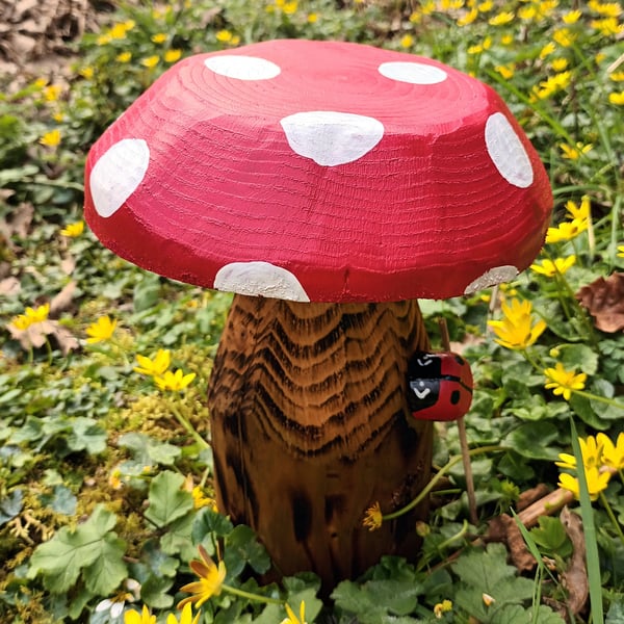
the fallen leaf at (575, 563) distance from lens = 55.2 centimeters
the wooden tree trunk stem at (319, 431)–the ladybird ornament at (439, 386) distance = 6.8 centimeters
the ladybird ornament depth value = 52.1 centimeters
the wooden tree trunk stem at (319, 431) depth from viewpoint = 52.4 centimeters
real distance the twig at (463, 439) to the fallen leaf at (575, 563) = 9.4 centimeters
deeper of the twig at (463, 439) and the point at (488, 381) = The point at (488, 381)
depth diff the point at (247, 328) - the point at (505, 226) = 7.9 centimeters
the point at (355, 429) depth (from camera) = 52.7 centimeters
